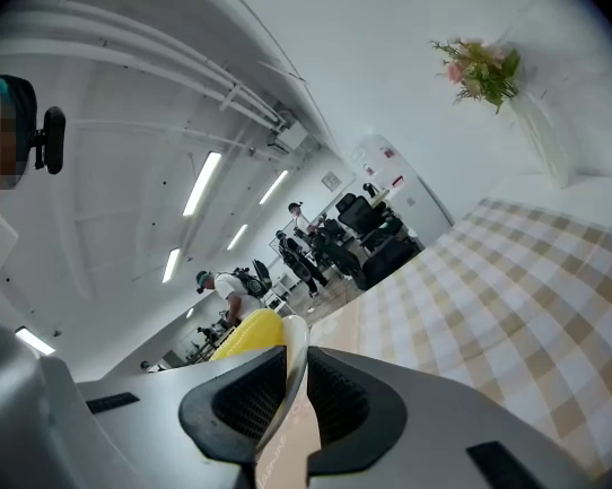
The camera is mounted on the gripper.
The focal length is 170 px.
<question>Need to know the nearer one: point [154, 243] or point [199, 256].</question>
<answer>Point [154, 243].</answer>
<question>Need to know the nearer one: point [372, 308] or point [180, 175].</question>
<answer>Point [372, 308].</answer>
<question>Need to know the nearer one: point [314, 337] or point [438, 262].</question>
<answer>Point [438, 262].</answer>
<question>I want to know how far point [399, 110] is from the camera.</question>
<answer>Around 56.5cm.</answer>
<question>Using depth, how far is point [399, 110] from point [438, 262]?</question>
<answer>Around 64.0cm.</answer>
